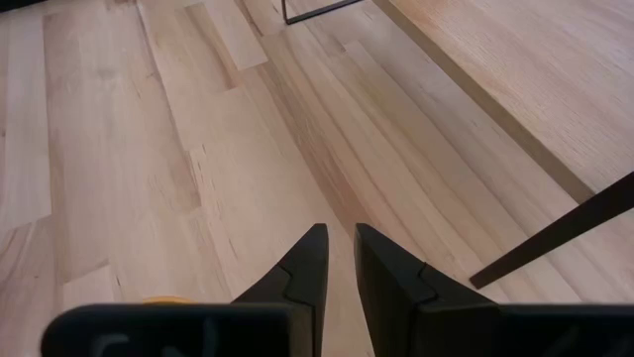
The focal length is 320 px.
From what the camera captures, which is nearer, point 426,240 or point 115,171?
point 426,240

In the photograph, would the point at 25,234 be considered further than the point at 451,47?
Yes

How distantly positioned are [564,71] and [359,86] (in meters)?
0.234

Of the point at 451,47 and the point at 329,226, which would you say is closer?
the point at 451,47

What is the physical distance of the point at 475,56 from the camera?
0.192 metres

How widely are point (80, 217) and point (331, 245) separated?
9.80 inches

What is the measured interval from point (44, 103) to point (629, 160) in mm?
553

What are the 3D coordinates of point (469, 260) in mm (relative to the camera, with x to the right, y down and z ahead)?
(136, 70, 282)

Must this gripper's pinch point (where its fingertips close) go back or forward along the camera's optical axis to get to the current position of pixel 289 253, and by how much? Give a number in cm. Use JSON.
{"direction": "back", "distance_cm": 2.7}

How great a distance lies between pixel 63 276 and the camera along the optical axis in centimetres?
28.9

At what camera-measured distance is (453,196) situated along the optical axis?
313 millimetres

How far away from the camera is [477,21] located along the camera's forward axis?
21.0 cm

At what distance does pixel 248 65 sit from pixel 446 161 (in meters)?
0.271

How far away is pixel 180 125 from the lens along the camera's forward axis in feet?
1.217

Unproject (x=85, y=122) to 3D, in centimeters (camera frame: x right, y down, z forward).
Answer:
(-27.2, -7.0, 38.0)

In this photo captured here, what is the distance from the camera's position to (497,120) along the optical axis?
0.177 metres

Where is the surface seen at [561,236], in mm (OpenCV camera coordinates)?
(129, 29, 167)

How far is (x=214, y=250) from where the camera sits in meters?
0.296

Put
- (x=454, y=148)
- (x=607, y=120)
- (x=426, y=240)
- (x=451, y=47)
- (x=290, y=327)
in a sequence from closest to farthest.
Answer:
(x=290, y=327) → (x=607, y=120) → (x=451, y=47) → (x=426, y=240) → (x=454, y=148)

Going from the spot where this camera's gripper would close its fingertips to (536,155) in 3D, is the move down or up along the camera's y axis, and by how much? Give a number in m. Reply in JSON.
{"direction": "up", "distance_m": 0.032}

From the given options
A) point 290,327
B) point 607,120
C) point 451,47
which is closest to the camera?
point 290,327

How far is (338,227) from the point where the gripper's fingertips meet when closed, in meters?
0.195

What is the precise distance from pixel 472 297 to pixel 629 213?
13.83 inches

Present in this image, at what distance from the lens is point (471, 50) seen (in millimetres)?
195

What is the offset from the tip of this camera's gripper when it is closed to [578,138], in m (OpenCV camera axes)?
(0.120, -0.040, 0.049)

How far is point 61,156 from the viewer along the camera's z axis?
0.356 metres

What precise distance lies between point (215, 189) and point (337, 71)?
21.1 centimetres
